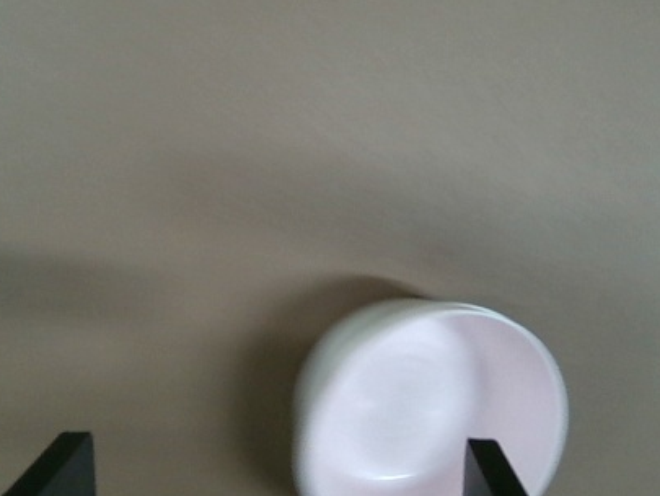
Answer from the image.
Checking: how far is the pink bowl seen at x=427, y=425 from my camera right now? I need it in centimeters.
Its depth is about 30.2 cm.
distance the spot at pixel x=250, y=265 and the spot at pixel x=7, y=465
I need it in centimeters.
Best guess: 13.2 cm.
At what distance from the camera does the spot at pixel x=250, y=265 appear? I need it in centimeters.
That's 27.6 cm.
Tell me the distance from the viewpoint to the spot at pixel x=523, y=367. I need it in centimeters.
I'd estimate 28.4 cm.
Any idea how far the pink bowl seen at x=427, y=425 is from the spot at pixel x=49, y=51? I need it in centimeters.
Roughly 23.0 cm in a straight line.
